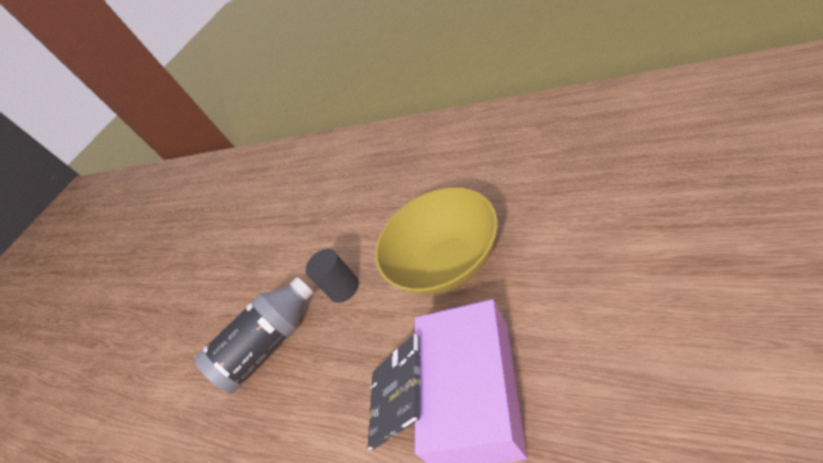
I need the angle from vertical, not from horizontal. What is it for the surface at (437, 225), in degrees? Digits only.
48
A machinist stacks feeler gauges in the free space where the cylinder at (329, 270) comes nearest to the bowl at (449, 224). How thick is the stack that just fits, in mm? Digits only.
50
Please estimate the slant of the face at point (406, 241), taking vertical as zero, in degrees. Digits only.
41
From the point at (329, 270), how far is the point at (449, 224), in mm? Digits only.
164
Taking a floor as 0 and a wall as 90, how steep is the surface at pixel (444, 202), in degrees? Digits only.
63
